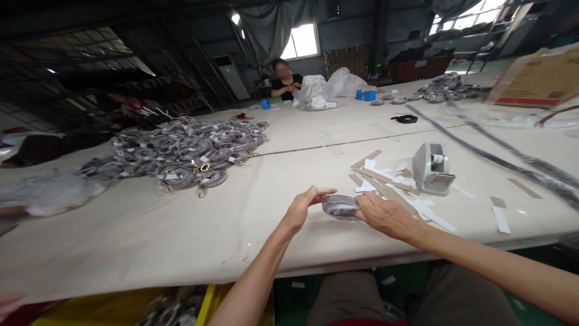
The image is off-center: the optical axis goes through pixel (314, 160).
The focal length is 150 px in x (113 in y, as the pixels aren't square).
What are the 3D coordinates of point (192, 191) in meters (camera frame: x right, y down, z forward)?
(-0.475, 0.162, 0.566)

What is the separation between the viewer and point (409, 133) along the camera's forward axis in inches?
28.70

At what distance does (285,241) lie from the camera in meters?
0.264

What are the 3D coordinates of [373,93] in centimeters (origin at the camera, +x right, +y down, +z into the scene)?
(49.6, -75.2, 123.2)

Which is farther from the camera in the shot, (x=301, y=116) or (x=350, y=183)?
(x=301, y=116)

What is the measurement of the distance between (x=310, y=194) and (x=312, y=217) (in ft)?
0.574

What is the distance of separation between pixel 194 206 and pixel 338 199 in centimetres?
52.4

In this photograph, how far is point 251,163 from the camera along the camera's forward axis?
0.689 metres

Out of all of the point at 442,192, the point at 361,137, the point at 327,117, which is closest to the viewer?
the point at 442,192

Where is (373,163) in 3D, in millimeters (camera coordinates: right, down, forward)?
(226, 18, 563)

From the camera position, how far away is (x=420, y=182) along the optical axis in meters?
0.438

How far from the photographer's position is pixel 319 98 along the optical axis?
1.183 m

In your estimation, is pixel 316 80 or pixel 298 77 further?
pixel 298 77

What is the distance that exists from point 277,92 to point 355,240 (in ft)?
6.363

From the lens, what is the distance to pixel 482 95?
3.035 ft

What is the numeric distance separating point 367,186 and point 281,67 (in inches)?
71.98

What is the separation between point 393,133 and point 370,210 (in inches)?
25.18

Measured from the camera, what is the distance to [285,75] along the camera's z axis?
5.516ft

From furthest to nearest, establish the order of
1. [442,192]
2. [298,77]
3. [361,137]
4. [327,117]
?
1. [298,77]
2. [327,117]
3. [361,137]
4. [442,192]

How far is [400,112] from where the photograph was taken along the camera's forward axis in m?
0.946

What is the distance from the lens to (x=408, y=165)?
1.752ft

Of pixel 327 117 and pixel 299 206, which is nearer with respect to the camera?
pixel 299 206

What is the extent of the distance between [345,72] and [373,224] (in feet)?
5.590
